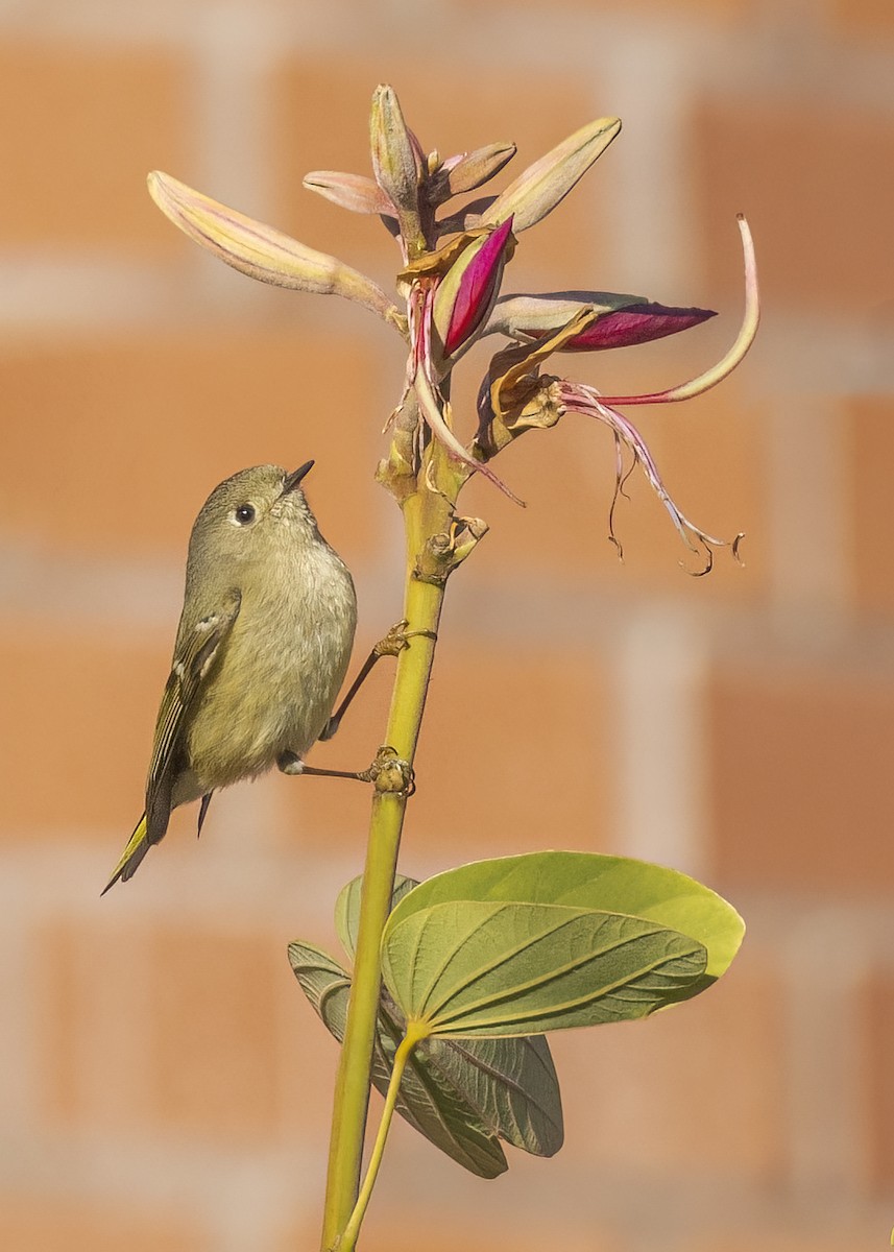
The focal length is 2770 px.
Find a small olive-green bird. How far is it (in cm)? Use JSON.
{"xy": [248, 649], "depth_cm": 54.0}
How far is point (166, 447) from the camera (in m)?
0.664
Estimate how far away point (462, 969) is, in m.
0.319
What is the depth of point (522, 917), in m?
0.314
